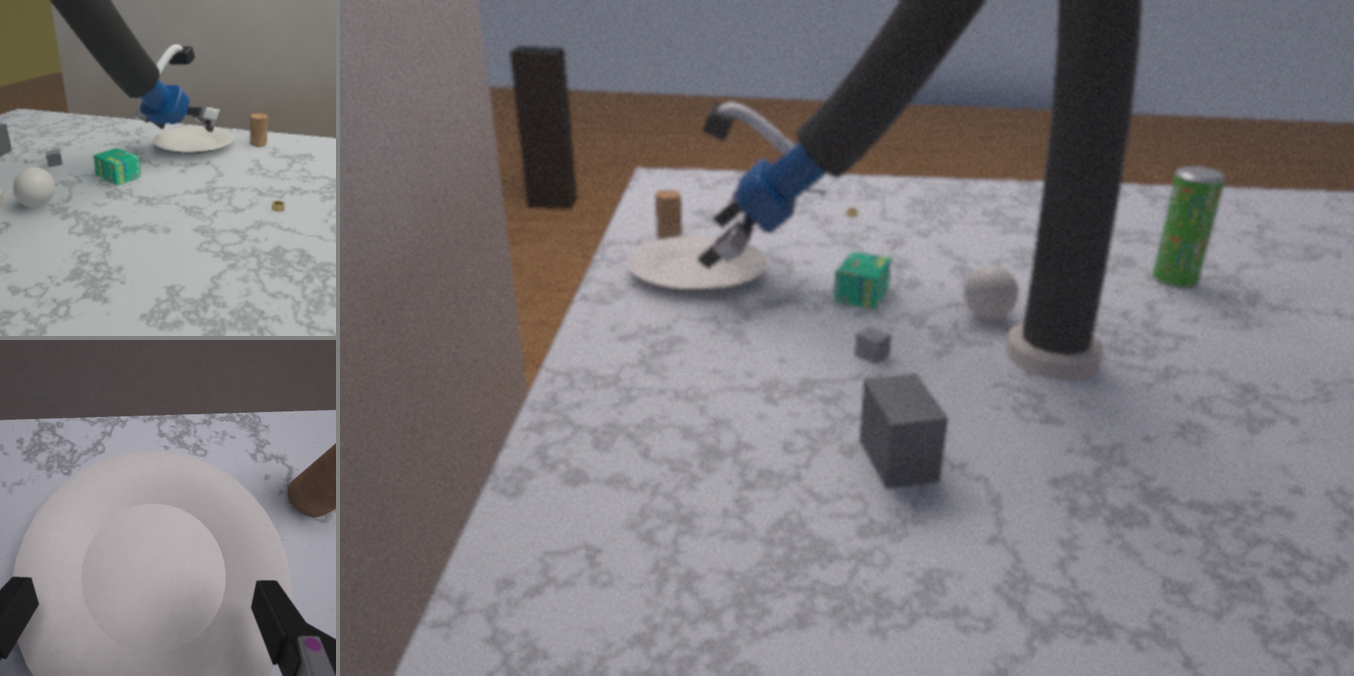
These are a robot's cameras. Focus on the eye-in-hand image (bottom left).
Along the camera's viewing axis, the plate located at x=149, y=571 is 15.0 centimeters out.
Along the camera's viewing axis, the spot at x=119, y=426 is 19.3 centimeters out.
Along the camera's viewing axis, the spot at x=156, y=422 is 19.7 centimeters out.
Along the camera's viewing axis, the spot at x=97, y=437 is 18.8 centimeters out.
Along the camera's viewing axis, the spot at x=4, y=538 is 15.5 centimeters out.
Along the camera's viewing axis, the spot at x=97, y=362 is 37.6 centimeters out.
